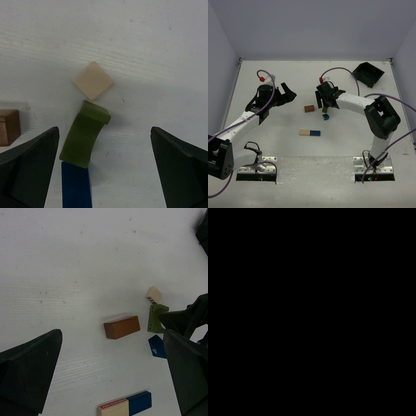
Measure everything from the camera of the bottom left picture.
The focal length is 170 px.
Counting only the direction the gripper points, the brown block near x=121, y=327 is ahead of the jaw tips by 101 mm.
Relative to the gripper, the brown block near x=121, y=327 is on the right.
